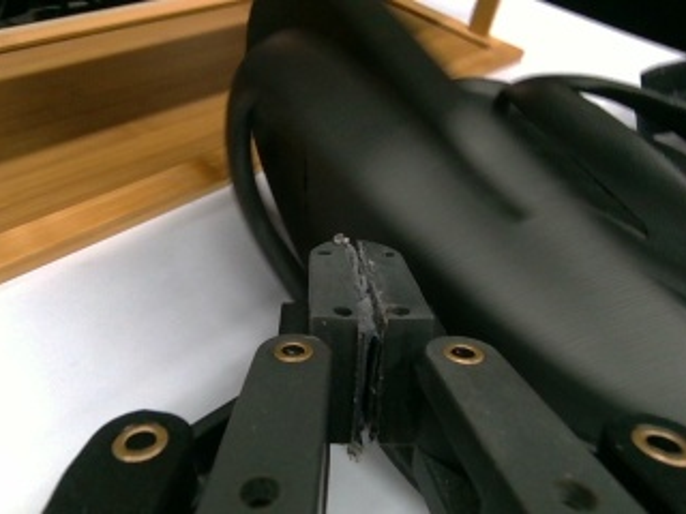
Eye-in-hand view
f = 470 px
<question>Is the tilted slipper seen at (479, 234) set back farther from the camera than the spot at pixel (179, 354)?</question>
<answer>No</answer>
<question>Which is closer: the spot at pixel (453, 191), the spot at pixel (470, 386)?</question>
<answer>That's the spot at pixel (470, 386).</answer>
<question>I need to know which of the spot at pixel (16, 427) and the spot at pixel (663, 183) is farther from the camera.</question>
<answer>The farther one is the spot at pixel (663, 183).</answer>
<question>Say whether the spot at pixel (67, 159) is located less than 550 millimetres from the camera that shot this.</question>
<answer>Yes</answer>
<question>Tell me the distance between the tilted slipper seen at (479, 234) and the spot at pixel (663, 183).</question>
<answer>roughly 166 millimetres</answer>
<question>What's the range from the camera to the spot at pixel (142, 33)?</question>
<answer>361 millimetres.</answer>
